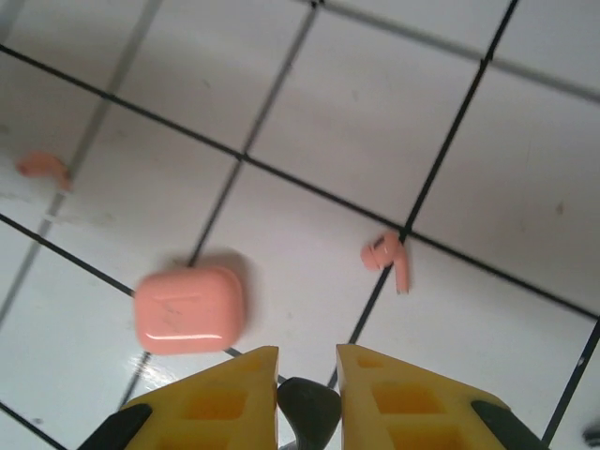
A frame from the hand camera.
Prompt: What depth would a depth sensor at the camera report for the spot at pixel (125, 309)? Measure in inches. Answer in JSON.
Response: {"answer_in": 8.6}

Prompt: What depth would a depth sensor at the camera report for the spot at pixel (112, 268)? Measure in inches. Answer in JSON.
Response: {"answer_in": 8.7}

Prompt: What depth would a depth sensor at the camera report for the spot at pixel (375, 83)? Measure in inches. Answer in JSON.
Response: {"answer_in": 8.0}

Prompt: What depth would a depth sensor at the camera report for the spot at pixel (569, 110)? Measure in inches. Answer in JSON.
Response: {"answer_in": 7.3}

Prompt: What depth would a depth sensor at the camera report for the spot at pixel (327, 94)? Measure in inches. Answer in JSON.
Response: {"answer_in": 8.2}

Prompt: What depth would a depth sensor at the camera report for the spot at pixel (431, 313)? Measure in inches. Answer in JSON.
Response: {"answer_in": 7.4}

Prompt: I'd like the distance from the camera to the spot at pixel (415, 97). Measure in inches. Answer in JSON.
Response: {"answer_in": 7.8}

